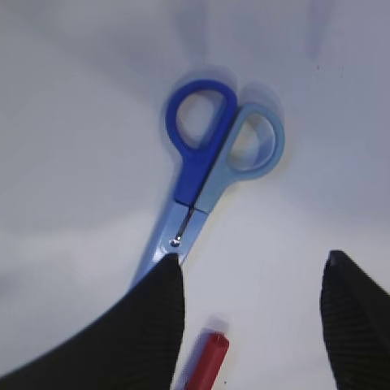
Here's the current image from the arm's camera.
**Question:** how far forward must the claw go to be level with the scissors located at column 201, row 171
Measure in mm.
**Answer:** About 64 millimetres

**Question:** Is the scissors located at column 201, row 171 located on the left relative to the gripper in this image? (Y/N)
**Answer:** Y

